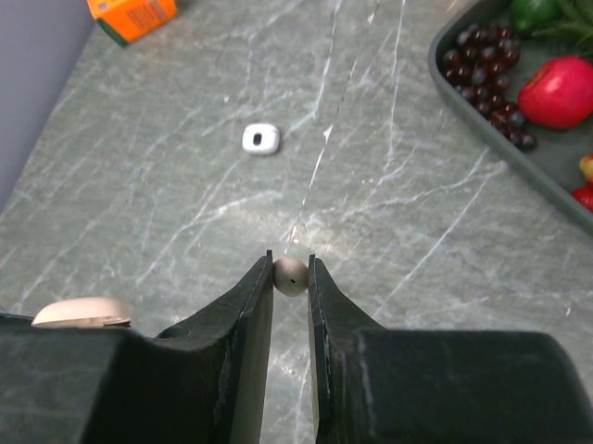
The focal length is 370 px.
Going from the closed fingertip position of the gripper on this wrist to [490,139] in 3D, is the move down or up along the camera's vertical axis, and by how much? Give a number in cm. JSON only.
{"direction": "up", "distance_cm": 11.6}

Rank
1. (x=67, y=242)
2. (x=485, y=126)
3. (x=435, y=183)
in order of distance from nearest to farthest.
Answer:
(x=485, y=126)
(x=435, y=183)
(x=67, y=242)

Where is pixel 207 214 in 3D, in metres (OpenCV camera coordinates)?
(-0.141, -0.009, 0.534)

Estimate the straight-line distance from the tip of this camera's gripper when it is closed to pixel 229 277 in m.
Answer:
0.372

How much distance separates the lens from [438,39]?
1.475 feet

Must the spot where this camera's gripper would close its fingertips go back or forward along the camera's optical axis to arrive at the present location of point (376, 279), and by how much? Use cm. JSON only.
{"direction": "forward", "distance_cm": 31.1}

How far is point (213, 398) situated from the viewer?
58 mm

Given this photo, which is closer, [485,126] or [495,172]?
[485,126]

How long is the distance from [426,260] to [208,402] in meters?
0.429

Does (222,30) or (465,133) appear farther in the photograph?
(222,30)

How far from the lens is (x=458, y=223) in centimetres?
45.4

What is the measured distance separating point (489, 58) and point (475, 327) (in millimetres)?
323

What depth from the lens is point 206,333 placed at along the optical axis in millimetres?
73

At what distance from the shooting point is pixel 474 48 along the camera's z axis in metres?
0.445

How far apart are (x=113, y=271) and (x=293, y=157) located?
0.320m

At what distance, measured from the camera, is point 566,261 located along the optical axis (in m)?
0.418

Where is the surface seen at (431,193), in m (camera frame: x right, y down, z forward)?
(0.165, -0.034, 0.470)

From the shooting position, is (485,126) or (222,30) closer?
(485,126)

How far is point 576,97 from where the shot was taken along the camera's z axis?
0.390 meters

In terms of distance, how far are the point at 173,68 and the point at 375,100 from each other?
1.134 ft

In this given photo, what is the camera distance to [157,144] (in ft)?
1.910

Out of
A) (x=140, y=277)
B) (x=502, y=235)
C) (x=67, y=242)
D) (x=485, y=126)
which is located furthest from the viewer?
(x=67, y=242)

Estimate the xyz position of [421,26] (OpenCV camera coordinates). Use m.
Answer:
(0.172, -0.284, 0.528)

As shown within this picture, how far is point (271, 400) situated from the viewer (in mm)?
453

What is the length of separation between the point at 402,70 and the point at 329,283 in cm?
48.8

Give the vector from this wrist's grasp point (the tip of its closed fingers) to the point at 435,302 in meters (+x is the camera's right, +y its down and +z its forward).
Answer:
(0.165, 0.082, 0.289)

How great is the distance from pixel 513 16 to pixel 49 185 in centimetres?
74.3
